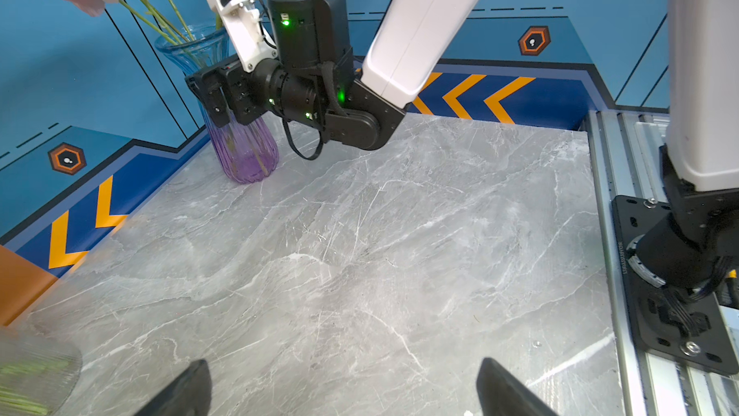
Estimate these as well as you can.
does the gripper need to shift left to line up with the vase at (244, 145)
Yes.
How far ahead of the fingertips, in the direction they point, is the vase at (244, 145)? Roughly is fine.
The vase at (244, 145) is 40 cm ahead.
